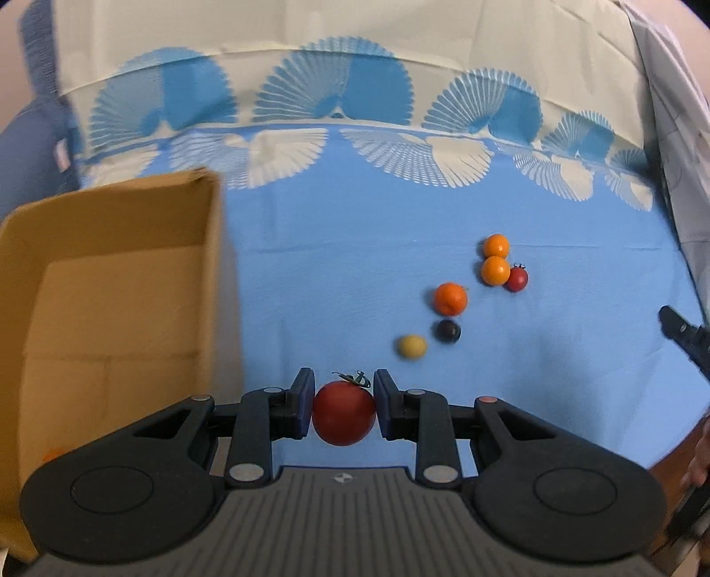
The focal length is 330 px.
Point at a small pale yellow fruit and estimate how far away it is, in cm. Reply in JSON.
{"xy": [412, 345], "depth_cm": 32.3}
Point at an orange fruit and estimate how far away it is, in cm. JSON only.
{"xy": [449, 297], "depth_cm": 34.1}
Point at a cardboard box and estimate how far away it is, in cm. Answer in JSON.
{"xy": [119, 307], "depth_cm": 29.2}
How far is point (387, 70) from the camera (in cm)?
43.9
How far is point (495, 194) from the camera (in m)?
0.475
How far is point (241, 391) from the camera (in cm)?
28.1
